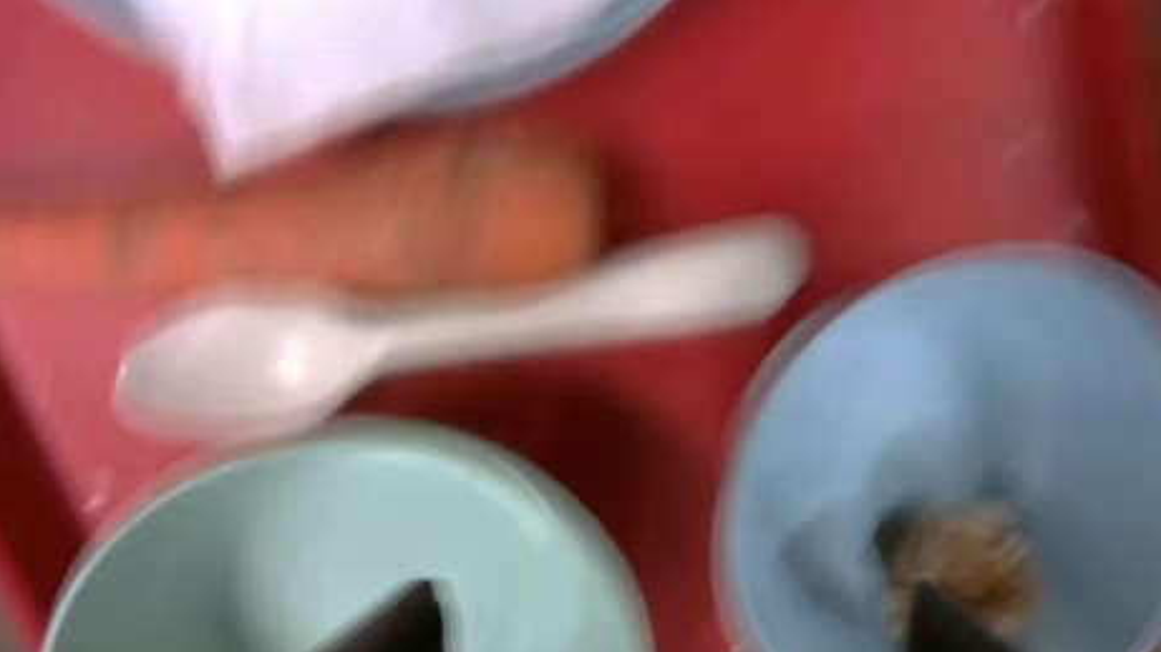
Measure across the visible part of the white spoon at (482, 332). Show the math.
True size ≈ 15.8 cm
Endpoints: (117, 384), (795, 289)
Size in the image = √((795 − 117)² + (384 − 289)²) = 685 px
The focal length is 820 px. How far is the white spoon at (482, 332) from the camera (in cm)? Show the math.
Depth = focal length × true size ÷ size in the image = 820 × 15.8 ÷ 685 = 18.9 cm
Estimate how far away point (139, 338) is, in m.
0.18
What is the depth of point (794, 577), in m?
0.22
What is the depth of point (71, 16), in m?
0.18
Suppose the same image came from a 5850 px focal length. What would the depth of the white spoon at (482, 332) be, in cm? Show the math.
Depth = focal length × true size ÷ size in the image = 5850 × 15.8 ÷ 685 = 134.9 cm
